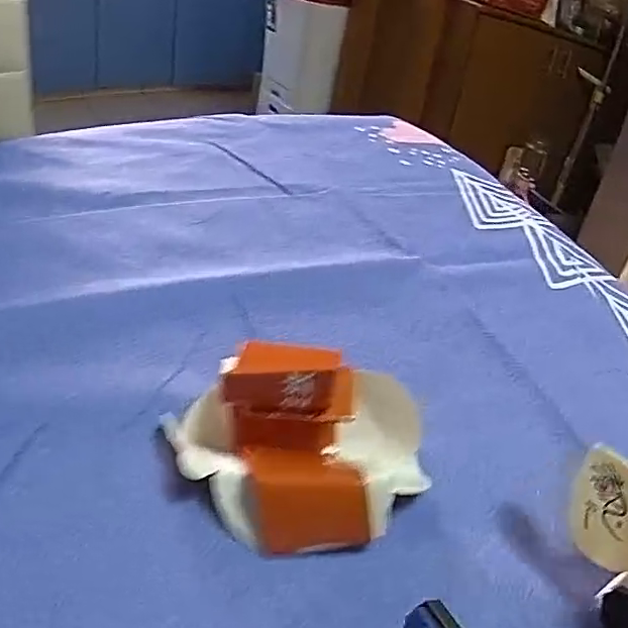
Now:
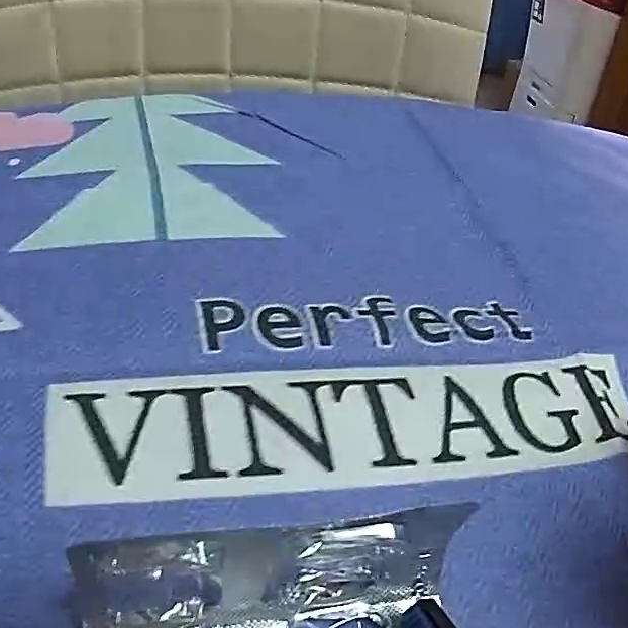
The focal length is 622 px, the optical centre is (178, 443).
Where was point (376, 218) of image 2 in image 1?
out of view
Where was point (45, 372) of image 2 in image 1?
out of view
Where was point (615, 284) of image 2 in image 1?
out of view
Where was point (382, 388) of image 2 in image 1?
out of view
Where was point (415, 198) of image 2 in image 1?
out of view
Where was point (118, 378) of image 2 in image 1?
out of view
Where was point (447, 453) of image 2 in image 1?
out of view
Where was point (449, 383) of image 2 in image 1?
out of view
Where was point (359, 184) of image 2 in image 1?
out of view
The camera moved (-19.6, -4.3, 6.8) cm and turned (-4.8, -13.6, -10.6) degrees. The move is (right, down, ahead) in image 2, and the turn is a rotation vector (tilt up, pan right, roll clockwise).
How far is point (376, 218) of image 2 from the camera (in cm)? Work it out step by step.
In image 1: out of view, so can't triangulate
Estimated depth ≈ 20.2 cm
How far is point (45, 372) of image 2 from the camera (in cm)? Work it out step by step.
In image 1: out of view, so can't triangulate
Estimated depth ≈ 16.2 cm
